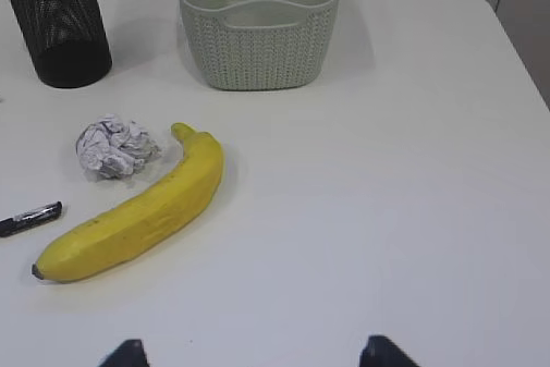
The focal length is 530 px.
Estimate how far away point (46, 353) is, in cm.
36.5
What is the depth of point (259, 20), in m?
0.489
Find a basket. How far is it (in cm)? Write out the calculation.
Position in the image: (249, 44)
Edges: (190, 45), (328, 45)
Size in pixels = 328 - 190 = 138 px
True size: about 13.3 cm
Distance = focal length * true size / size in pixels = 530 * 13.3 / 138 = 51.1 cm
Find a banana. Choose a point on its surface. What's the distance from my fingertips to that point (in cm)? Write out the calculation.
Where the fingertips would meet: pixel (250, 352), depth: about 12.1 cm
Banana: pixel (121, 233), depth: about 38.9 cm
Ahead = object depth - fingertip depth = 38.9 - 12.1 = 26.8 cm
Right of the fingertips: about -9.7 cm
Down from the fingertips: about -3.1 cm
Straight-line distance = sqrt(ahead^2 + right^2 + down^2) = sqrt(26.8^2 + (-9.7)^2 + (-3.1)^2) = 28.7 cm
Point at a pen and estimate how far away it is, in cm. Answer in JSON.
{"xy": [22, 222], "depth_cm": 43.0}
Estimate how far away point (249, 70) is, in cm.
52.0
